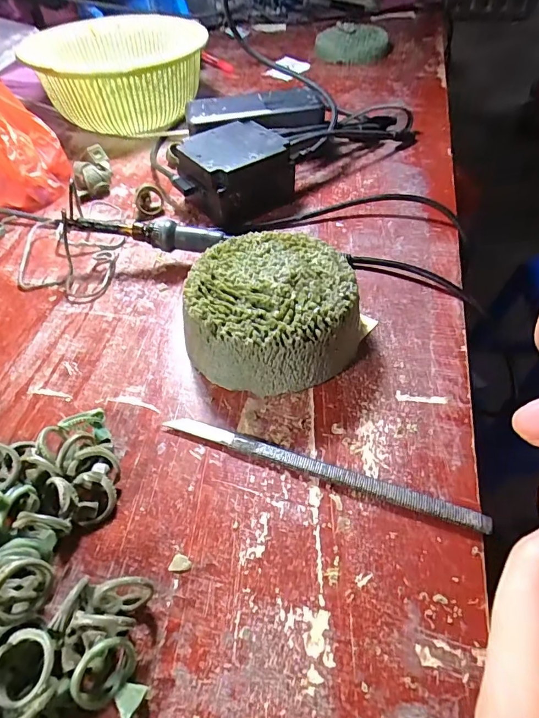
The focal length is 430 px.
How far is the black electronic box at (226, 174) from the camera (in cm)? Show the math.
Edge pixels: (187, 197), (293, 162)
Physical size across the view ≈ 9.6 cm
Apparent size = √((293 - 187)² + (197 - 162)²) = 112 px
Depth = focal length · physical size / apparent size = 430 · 9.6 / 112 = 36.9 cm
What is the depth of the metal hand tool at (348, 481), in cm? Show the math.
Edge pixels: (169, 420), (491, 527)
Physical size across the view ≈ 17.2 cm
Apparent size = √((491 - 169)² + (527 - 420)²) = 339 px
Depth = focal length · physical size / apparent size = 430 · 17.2 / 339 = 21.8 cm
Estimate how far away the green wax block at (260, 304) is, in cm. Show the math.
Edge pixels: (182, 314), (360, 314)
Physical size across the view ≈ 10.9 cm
Apparent size = 360 - 182 = 178 px
Depth = focal length · physical size / apparent size = 430 · 10.9 / 178 = 26.3 cm
